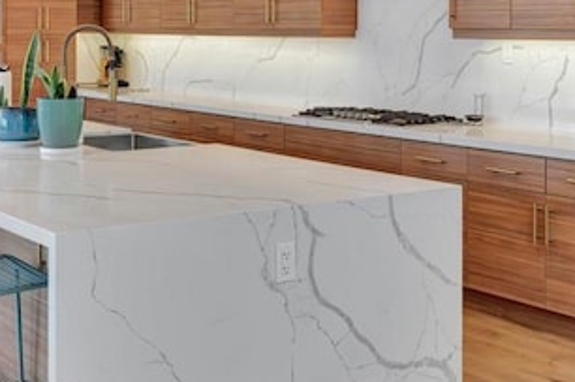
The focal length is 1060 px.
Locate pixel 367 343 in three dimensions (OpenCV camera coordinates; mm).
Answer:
(233, 446, 3143)

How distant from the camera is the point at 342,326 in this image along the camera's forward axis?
10.1 feet

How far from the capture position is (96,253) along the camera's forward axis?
100 inches

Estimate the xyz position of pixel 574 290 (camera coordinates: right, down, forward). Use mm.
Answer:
(1210, 419, 4570)

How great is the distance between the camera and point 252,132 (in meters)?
6.34

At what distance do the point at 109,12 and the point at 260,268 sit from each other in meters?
5.84

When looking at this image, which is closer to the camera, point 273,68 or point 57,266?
point 57,266

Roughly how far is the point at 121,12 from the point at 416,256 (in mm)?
5427

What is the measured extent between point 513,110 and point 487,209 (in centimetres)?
77

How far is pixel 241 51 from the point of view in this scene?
7345 mm

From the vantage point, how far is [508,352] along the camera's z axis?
14.7ft

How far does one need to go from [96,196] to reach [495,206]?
2.37 m

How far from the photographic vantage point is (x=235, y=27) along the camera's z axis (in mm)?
6877

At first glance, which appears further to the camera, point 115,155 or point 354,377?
point 115,155

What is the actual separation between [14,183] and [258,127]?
124 inches

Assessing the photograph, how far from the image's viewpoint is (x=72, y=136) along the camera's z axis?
13.5 feet

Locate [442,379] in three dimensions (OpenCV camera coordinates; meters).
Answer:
(0.48, 0.59, 3.36)

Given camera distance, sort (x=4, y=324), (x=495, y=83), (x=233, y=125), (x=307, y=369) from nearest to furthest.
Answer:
(x=307, y=369), (x=4, y=324), (x=495, y=83), (x=233, y=125)

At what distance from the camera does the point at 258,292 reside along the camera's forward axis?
2.88m

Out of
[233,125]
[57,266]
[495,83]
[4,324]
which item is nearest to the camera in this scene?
[57,266]

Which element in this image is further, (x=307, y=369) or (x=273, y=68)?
(x=273, y=68)

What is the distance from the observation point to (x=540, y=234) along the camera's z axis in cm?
468

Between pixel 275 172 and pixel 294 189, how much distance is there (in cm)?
36
